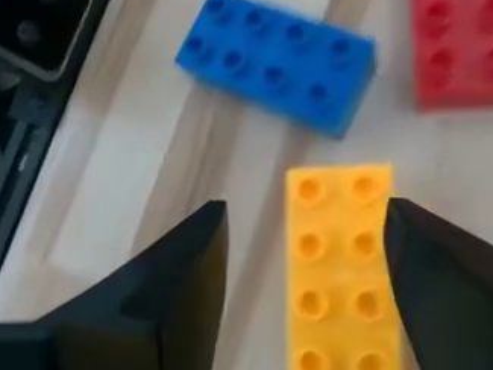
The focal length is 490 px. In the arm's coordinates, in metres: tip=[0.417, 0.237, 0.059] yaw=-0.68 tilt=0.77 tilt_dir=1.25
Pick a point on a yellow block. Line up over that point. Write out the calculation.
Yellow block: pixel (342, 275)
Where the gripper would land: (336, 242)
Error right in the image ≈ 0.001 m
Error up in the image ≈ -0.009 m
Image right, in the arm's axes = (cos(yaw), sin(yaw)) = (cos(-0.68), sin(-0.68)) = (0.778, -0.629)
Image up, in the arm's axes = (-sin(yaw), cos(yaw)) = (0.629, 0.778)
Move = error right × image right + error up × image up = 0.001 × (0.778, -0.629) + (-0.009) × (0.629, 0.778) = (-0.005, -0.008) m
Goal = tip + move = (0.417, 0.237) + (-0.005, -0.008) = (0.412, 0.229) m
Distance to move = √((-0.005)² + (-0.008)²) = 0.009 m
Already lined up (within 0.02 m)? 0.009 < 0.02, so yes
